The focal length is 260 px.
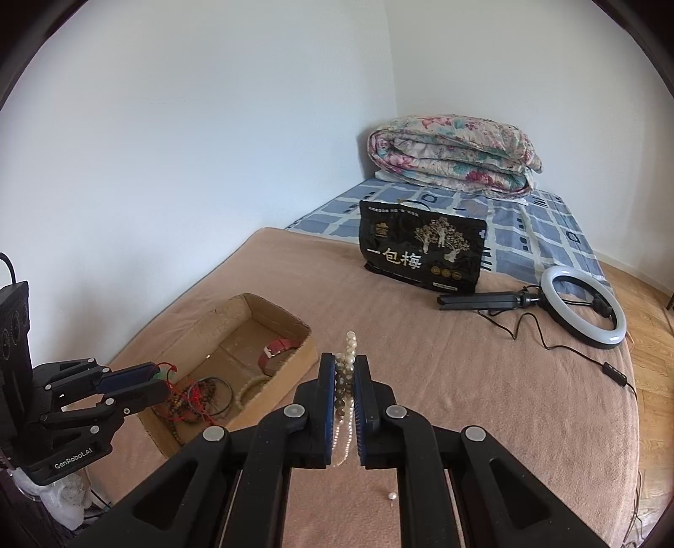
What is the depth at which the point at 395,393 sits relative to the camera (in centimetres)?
32.1

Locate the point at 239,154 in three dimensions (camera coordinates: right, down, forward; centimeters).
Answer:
(-26.1, -36.4, 57.8)

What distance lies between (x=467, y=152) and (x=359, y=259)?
721mm

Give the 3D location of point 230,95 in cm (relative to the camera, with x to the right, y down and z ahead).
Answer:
(-27.7, -50.2, 47.6)

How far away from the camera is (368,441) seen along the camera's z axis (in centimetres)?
7.1

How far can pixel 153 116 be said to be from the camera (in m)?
0.343

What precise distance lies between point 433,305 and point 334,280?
0.204 meters

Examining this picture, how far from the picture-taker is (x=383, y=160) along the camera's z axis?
3.322ft

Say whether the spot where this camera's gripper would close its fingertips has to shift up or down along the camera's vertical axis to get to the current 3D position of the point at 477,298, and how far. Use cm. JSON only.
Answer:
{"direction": "up", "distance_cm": 2.6}

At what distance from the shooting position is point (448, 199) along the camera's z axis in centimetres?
87.4

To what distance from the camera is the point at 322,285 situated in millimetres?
517

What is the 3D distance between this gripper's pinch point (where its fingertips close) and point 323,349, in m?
0.271

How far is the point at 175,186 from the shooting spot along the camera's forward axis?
18.29 inches

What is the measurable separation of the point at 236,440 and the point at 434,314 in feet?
1.339

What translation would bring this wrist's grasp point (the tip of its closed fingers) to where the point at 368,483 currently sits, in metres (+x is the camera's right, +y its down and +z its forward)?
(0.032, 0.175, 0.102)

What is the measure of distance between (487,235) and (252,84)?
79.3 centimetres

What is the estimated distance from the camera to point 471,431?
67 millimetres

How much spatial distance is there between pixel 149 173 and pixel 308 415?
58.3 centimetres

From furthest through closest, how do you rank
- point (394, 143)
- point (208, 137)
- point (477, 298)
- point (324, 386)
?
point (394, 143)
point (208, 137)
point (477, 298)
point (324, 386)

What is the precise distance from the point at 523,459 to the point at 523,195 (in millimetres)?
1000

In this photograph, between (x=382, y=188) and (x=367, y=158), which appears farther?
(x=367, y=158)

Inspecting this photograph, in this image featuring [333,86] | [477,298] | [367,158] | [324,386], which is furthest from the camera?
[367,158]

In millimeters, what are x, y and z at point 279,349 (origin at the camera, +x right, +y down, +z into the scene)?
(-76, 72, 319)

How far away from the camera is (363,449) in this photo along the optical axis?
0.070 meters

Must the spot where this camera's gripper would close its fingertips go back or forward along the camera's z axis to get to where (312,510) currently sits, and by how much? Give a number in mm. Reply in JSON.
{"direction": "forward", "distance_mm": 81}

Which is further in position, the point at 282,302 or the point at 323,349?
the point at 282,302

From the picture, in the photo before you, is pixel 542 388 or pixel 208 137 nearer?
pixel 542 388
